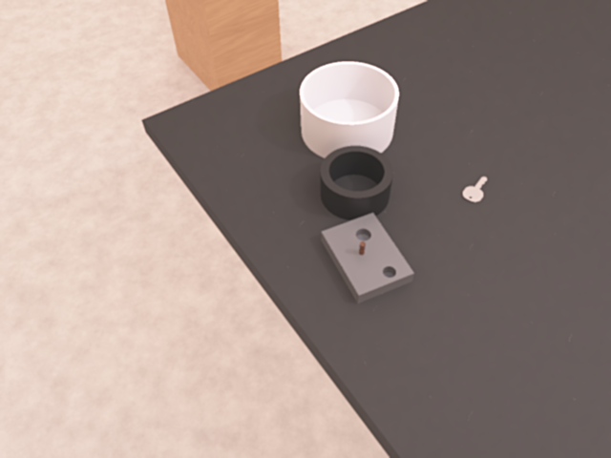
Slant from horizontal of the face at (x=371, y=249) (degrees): 0
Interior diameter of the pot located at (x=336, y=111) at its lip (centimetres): 14
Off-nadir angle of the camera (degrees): 38
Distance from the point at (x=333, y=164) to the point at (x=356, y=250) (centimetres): 14
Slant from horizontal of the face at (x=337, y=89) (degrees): 90
